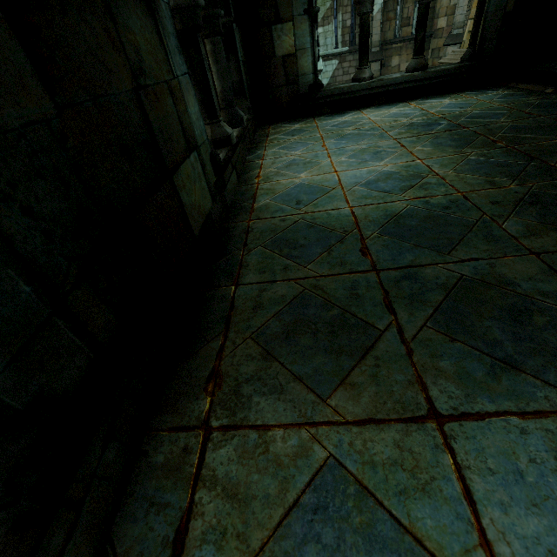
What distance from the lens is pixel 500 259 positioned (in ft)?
5.18

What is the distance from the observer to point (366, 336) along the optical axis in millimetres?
1319

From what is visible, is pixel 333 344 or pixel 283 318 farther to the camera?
pixel 283 318

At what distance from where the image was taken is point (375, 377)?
1157 mm

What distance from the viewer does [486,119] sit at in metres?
3.62

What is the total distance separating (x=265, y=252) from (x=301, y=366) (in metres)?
0.98

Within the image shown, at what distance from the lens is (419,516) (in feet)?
2.66

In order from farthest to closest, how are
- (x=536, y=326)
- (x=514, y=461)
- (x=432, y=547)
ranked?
(x=536, y=326) → (x=514, y=461) → (x=432, y=547)

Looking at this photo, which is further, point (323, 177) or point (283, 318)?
point (323, 177)

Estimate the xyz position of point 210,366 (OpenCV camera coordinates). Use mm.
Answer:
(-325, 420, 1324)

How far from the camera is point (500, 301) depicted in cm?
136

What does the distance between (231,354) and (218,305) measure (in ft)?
1.27

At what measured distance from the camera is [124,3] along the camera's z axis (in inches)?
51.1

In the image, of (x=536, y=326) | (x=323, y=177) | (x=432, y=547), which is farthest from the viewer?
(x=323, y=177)

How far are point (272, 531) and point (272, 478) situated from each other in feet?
0.44

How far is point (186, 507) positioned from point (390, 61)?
2286 cm

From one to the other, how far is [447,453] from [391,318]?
0.60 m

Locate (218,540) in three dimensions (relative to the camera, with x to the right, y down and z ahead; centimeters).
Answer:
(-18, 79, 84)

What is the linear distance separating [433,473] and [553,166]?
9.20ft

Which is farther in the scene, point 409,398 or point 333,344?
point 333,344

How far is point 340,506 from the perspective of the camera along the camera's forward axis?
2.81ft

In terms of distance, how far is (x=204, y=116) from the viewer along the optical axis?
9.65 feet

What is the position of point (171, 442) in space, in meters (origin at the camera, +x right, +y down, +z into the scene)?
(-0.41, 0.64, 1.08)
